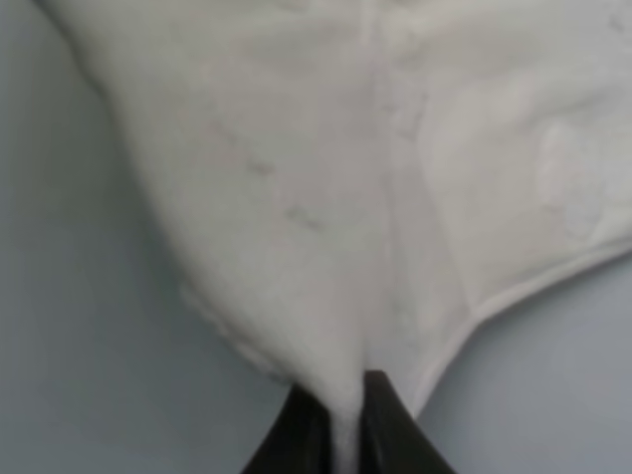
lens-to-worktop seen at (56, 294) distance - 201 mm
lens-to-point at (183, 372) distance - 204 mm
lens-to-point at (134, 358) distance - 204 mm
lens-to-point at (94, 136) distance - 192 mm
lens-to-point at (44, 135) distance - 192 mm
lens-to-point at (166, 433) distance - 208 mm
the point at (520, 340) distance from lens - 201 mm
camera range to the point at (46, 386) - 206 mm
